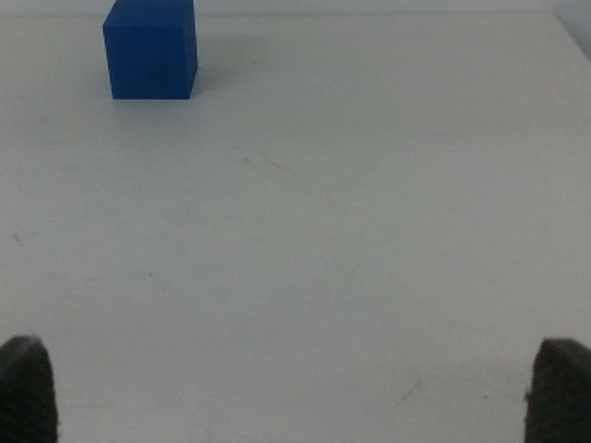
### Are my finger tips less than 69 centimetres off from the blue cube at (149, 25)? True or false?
true

